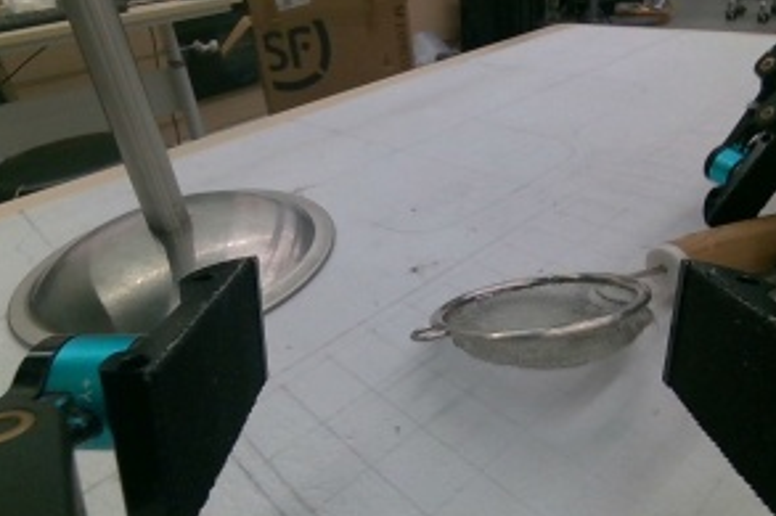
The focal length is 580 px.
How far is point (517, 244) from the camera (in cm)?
25.8
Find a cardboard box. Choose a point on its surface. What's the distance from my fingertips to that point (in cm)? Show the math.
Where the fingertips would meet: pixel (459, 302), depth ≈ 11.4 cm
Cardboard box: pixel (329, 25), depth ≈ 185.5 cm
Forward = object depth - fingertip depth = 185.5 - 11.4 = 174.1 cm
Right of the fingertips ≈ -27.3 cm
Down from the fingertips ≈ -78.4 cm
Total distance = sqrt(forward^2 + right^2 + down^2) = sqrt(174.1^2 + (-27.3)^2 + (-78.4)^2) = 192.9 cm
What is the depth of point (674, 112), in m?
0.391
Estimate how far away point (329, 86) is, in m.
1.956
